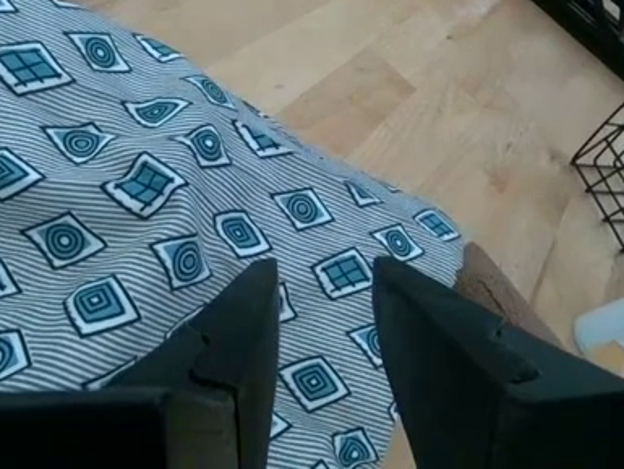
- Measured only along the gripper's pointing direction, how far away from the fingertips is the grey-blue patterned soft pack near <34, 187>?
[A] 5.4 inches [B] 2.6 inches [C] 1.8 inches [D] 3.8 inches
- C
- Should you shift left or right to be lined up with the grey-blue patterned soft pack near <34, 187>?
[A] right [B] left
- B
